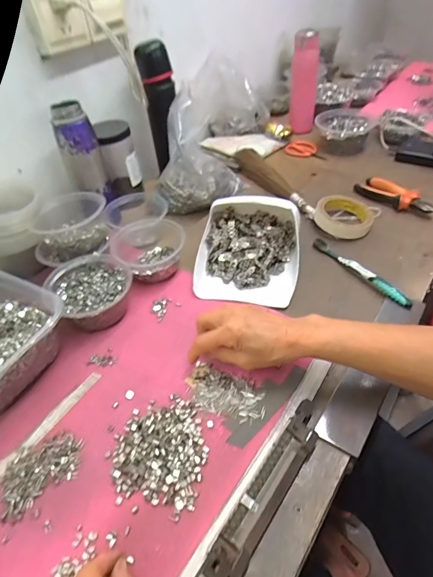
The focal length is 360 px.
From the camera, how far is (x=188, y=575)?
0.30m

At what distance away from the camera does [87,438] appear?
396 mm

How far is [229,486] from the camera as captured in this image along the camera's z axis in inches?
13.81

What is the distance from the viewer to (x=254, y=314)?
40.4 cm

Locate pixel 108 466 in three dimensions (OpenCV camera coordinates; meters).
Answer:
(-0.112, 0.183, 0.372)

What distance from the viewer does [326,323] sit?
390mm

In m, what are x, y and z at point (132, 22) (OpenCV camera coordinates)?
(-0.163, -0.513, 0.694)

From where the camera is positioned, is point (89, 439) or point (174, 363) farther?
point (174, 363)

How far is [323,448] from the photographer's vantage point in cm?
37.8

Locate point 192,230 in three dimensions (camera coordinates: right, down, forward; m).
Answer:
(-0.044, -0.107, 0.661)

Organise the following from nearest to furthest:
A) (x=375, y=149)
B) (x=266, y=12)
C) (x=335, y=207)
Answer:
(x=335, y=207), (x=375, y=149), (x=266, y=12)

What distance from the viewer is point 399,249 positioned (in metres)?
0.59

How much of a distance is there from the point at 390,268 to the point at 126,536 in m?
0.49

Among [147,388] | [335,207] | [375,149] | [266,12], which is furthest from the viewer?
[266,12]

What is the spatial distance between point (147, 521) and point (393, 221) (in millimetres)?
601

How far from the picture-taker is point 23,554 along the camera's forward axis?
0.33 m

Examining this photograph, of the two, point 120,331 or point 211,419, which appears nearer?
point 211,419

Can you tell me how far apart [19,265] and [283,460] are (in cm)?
50.0

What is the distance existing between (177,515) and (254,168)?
647mm

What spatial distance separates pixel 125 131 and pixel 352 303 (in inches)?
20.28

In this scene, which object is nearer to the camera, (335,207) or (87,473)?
(87,473)

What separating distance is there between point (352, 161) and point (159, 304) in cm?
57.8

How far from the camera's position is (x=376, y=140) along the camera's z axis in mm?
847
